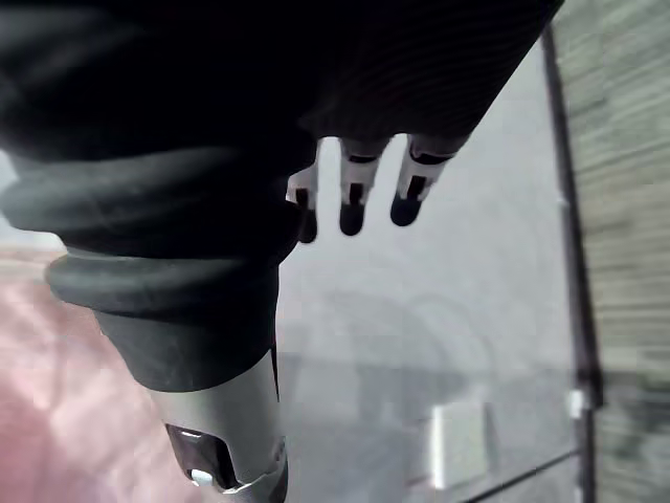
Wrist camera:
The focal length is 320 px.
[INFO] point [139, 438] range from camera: 20.7 cm
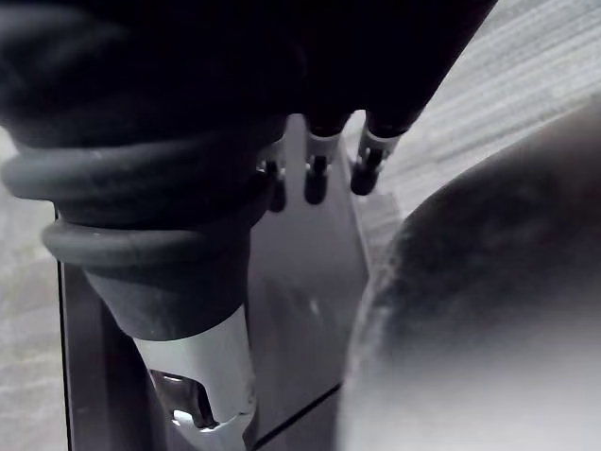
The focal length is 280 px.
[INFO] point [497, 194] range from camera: 12.0 cm
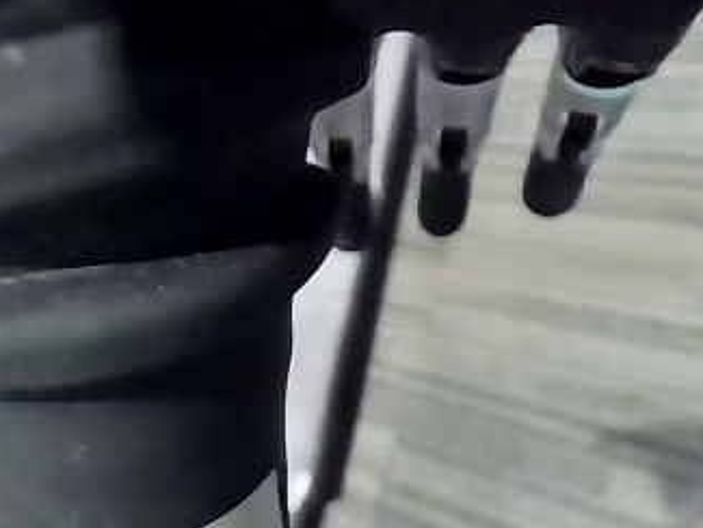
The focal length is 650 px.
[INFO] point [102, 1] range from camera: 4.6 cm
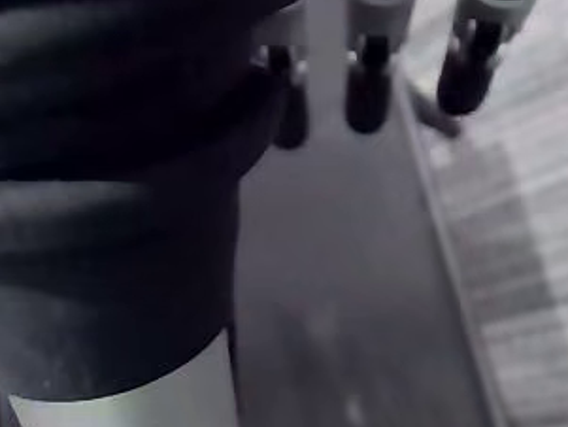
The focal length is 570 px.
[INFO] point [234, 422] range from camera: 9.2 cm
